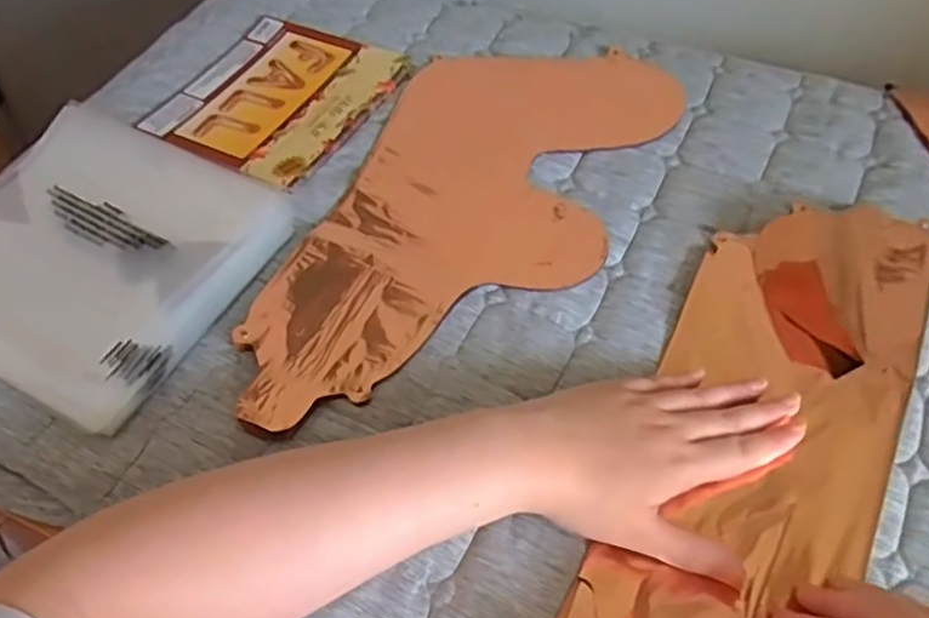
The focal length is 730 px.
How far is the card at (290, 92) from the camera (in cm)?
64.8
